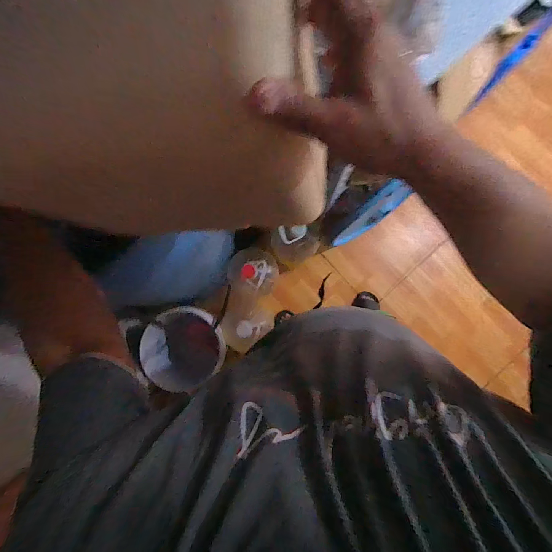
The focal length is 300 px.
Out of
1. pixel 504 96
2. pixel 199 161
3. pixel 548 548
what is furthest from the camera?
pixel 504 96

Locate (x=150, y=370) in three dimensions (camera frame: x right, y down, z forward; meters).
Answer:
(-0.506, 0.379, 1.217)

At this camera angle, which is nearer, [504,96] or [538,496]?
[538,496]

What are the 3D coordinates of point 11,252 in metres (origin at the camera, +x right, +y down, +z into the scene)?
(-0.489, -0.043, 0.561)

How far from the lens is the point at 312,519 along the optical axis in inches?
7.00

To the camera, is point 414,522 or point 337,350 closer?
point 414,522

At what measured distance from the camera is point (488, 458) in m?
0.177

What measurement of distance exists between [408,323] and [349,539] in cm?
143.8

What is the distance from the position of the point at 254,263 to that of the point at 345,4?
908mm

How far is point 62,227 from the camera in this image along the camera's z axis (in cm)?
63.6

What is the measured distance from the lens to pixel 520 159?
1.634 m

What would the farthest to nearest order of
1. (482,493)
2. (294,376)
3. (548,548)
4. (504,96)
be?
(504,96) > (294,376) > (482,493) > (548,548)

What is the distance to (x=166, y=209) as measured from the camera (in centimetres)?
85.4

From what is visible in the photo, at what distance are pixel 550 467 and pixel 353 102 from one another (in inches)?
8.99

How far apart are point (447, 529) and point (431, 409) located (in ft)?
0.257

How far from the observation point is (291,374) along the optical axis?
0.341 m

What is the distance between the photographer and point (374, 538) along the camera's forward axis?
16.4 cm

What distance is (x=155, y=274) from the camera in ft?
3.401

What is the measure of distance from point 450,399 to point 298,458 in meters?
0.126

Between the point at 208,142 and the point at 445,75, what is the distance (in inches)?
22.02

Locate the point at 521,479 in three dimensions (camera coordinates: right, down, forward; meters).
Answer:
(0.130, 0.108, 0.161)

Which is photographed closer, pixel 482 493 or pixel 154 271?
pixel 482 493

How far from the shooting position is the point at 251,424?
0.851 ft
